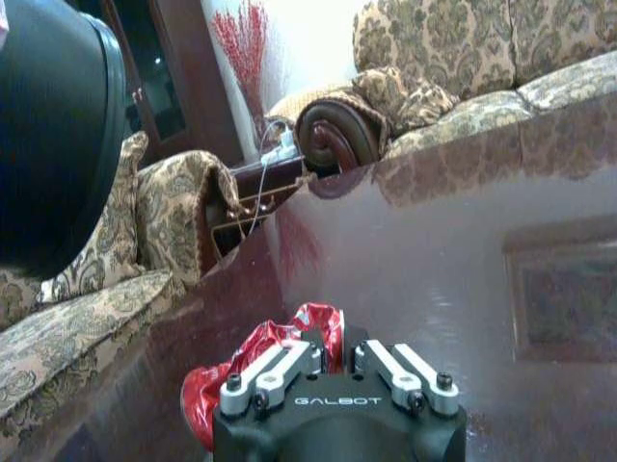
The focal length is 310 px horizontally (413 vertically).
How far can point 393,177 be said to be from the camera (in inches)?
24.98

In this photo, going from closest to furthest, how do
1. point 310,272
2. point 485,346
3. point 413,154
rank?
point 485,346
point 310,272
point 413,154

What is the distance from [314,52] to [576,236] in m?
2.139

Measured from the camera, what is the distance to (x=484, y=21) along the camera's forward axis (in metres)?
1.450

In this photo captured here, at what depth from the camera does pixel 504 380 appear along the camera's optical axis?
17.4cm

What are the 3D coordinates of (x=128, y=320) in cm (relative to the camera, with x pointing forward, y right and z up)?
(77.0, -45.1, -15.5)

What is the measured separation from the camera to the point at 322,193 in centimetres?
72.9

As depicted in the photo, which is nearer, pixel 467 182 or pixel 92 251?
pixel 467 182

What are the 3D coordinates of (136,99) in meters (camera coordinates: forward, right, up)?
(2.408, -1.351, 0.800)

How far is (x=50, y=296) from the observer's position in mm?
1044

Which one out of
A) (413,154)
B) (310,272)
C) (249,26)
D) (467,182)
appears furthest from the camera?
(249,26)

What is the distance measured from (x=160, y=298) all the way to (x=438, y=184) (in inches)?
28.91

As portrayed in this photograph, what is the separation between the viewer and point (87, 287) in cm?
99.9

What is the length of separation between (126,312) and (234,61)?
1760 mm

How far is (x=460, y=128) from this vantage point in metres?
1.102

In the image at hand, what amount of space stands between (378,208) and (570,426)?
0.377 m

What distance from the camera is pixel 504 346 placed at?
0.195m

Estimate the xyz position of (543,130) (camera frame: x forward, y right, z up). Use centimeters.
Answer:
(53.8, 40.2, 13.9)

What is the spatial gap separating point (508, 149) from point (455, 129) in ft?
2.114

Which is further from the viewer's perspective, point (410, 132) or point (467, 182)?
point (410, 132)

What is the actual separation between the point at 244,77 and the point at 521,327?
2.286 m

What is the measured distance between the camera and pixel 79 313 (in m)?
0.804

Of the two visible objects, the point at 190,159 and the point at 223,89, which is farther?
the point at 223,89
